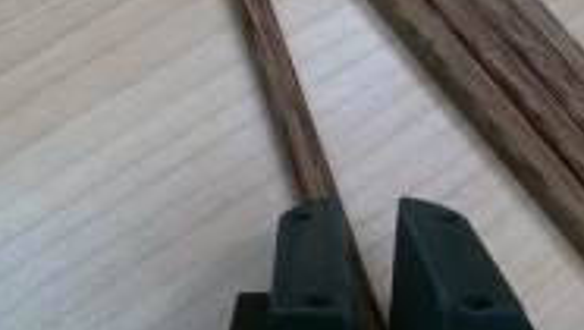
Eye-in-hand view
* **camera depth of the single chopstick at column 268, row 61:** 5.2 in
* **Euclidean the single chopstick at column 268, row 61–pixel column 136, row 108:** 1.0 in
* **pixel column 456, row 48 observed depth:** 5.1 in
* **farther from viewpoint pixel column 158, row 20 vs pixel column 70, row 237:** pixel column 158, row 20
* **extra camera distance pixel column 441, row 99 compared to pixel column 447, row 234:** 1.6 in
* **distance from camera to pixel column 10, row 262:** 4.4 in
